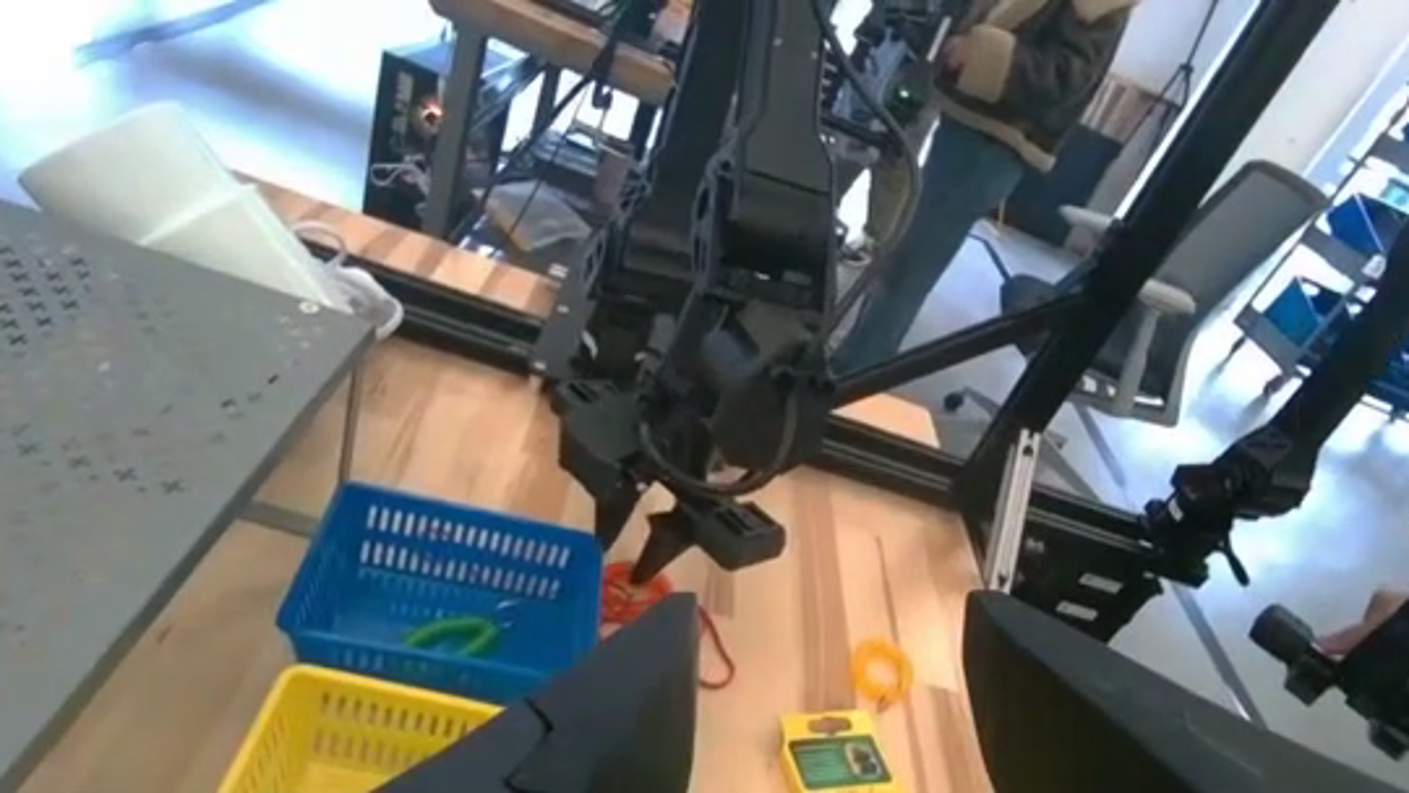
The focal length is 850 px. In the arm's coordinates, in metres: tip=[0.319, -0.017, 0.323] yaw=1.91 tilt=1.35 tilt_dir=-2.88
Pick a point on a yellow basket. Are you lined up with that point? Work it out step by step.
Yellow basket: at (350, 729)
Where the gripper would land, going straight down: below the picture
Offset right in the picture ≈ -0.110 m
Offset up in the picture ≈ 0.184 m
Picture right, in the arm's axes = (cos(yaw), sin(yaw)) = (cos(1.91), sin(1.91)) = (-0.333, 0.943)
Picture up, in the arm's axes = (-sin(yaw), cos(yaw)) = (-0.943, -0.333)
Move = offset right · picture right + offset up · picture up = -0.110 · (-0.333, 0.943) + 0.184 · (-0.943, -0.333) = (-0.137, -0.165) m
New position = tip + move = (0.319, -0.017) + (-0.137, -0.165) = (0.182, -0.182) m
Distance to move = √((-0.137)² + (-0.165)²) = 0.214 m
Lined up (within 0.02 m)? 0.214 ≥ 0.02, so no
